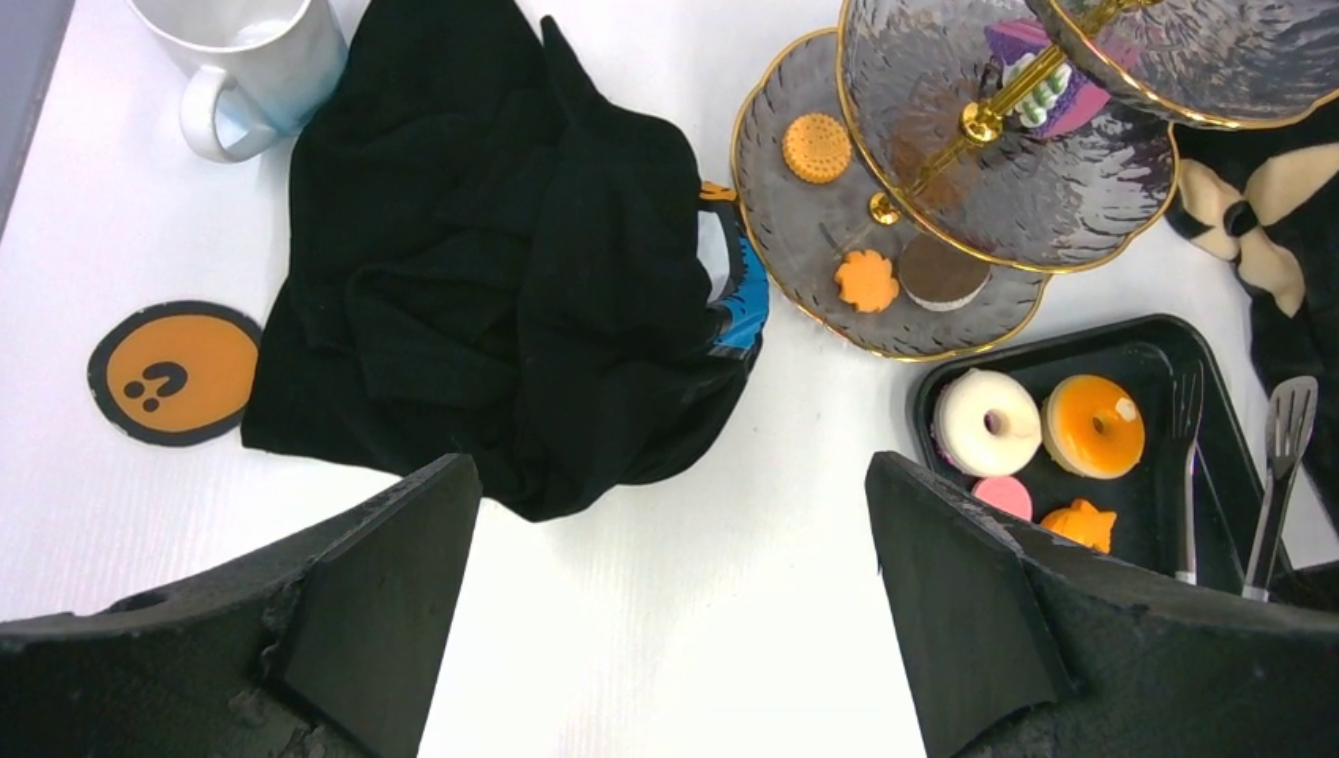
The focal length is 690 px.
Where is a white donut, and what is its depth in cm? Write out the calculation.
Pixel: (987, 417)
Endpoints: (947, 386), (1025, 464)
Span in pixels = √((1025 - 947)² + (464 - 386)²) = 110 px
Actual span ≈ 6.9 cm
Distance from the camera = focal length × actual span / span in pixels = 690 × 6.9 / 110 = 43.3 cm
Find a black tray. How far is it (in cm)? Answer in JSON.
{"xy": [1128, 351], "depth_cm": 49.7}
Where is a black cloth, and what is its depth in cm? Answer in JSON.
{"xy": [490, 330], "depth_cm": 36.5}
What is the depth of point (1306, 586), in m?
0.393
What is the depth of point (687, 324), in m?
0.338
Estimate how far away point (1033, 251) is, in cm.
33.4
